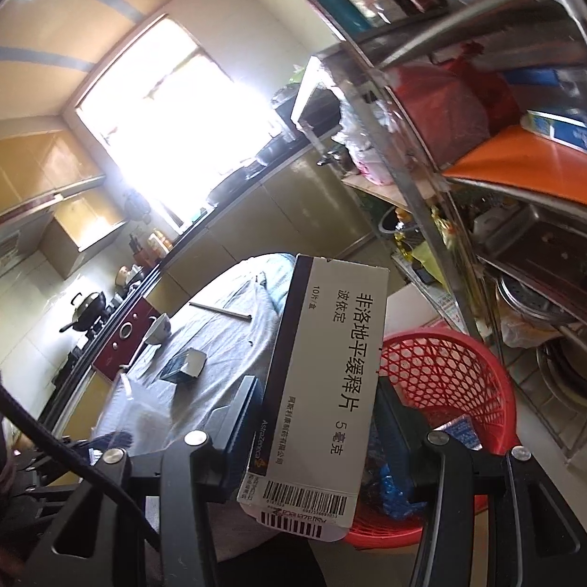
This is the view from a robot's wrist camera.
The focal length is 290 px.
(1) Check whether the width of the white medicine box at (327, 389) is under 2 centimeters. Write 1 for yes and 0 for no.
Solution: 0
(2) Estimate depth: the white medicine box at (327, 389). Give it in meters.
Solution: 0.107
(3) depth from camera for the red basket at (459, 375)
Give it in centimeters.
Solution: 30.0
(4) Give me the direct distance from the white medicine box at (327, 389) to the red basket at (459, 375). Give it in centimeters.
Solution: 25.9
